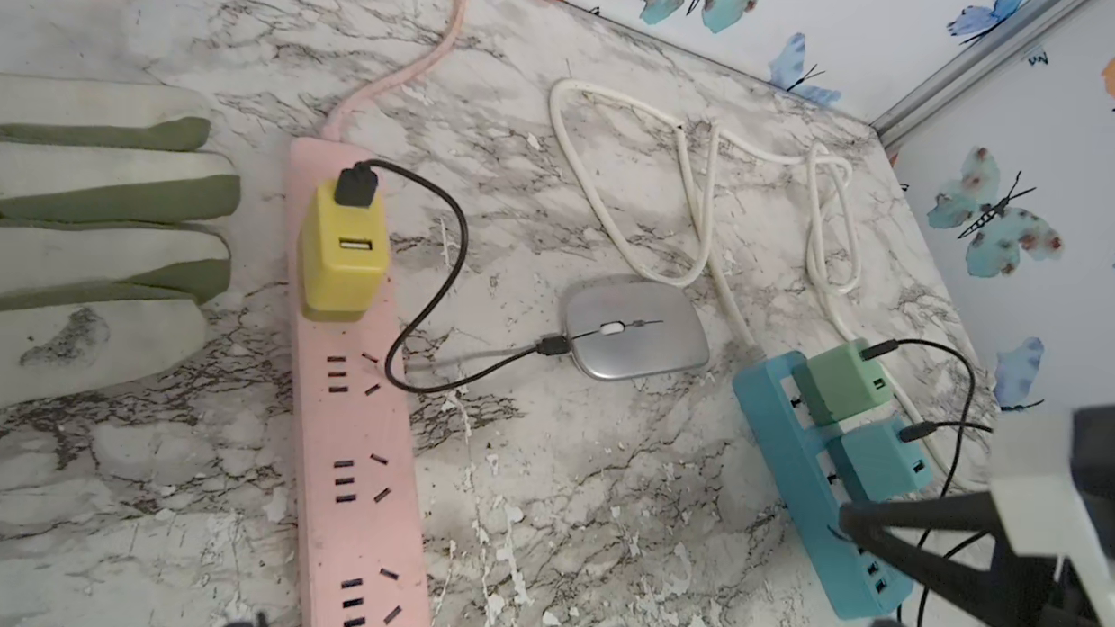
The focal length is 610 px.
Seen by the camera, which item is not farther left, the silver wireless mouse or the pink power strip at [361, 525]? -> The silver wireless mouse
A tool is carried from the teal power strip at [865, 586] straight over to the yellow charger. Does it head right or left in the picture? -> Left
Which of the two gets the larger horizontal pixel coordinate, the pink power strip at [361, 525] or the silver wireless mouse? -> The silver wireless mouse
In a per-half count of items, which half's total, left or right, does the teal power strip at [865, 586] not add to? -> Left
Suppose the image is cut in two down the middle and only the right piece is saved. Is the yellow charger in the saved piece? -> No
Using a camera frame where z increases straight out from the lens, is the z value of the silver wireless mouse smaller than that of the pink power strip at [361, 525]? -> No
